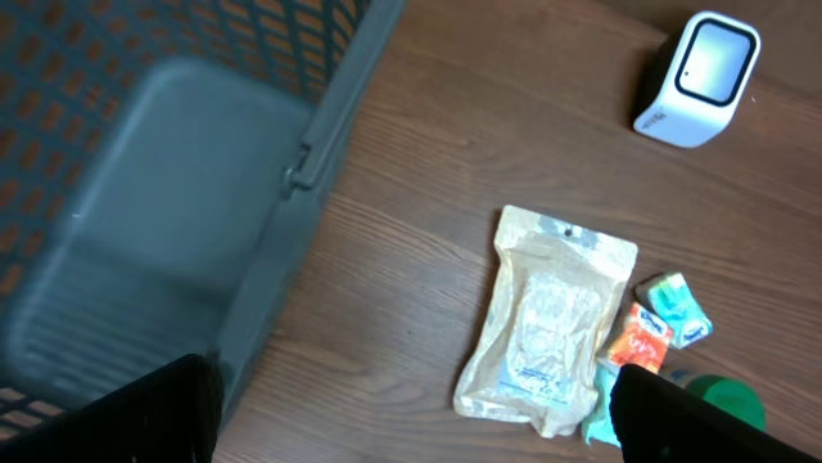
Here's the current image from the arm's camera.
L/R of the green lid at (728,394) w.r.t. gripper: right
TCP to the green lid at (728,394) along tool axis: 216 millimetres
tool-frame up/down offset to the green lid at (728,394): 239 millimetres down
